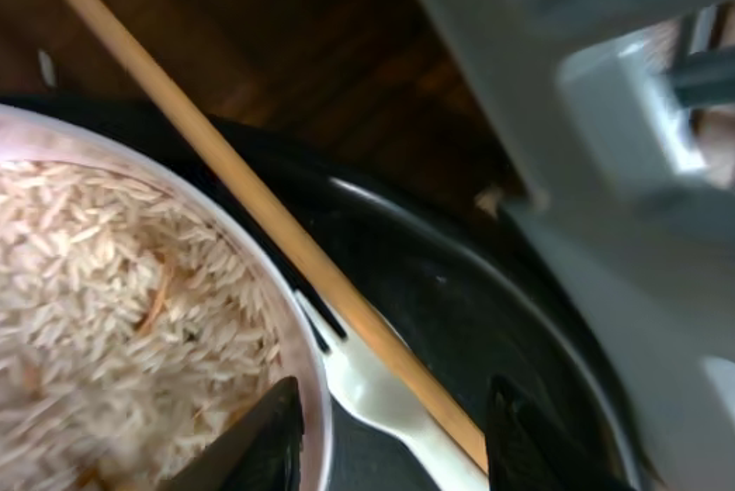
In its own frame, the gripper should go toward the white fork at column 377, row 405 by 5 mm to the left and 36 mm down.
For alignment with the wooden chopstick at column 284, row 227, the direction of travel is left.
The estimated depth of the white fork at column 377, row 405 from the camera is 141 mm.
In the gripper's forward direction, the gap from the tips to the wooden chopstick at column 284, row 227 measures 30 mm.
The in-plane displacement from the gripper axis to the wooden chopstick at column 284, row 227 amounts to 27 mm to the left and 26 mm up.
